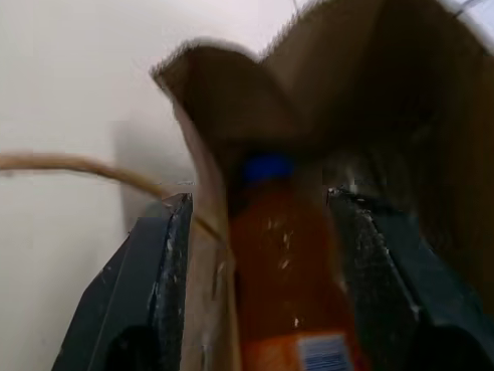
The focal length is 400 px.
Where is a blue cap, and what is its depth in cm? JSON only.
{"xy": [271, 166], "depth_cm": 17.5}
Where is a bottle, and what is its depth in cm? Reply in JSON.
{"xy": [300, 349], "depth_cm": 13.2}
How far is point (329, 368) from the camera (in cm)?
13.0
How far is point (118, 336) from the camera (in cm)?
5.9
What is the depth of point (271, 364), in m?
0.131
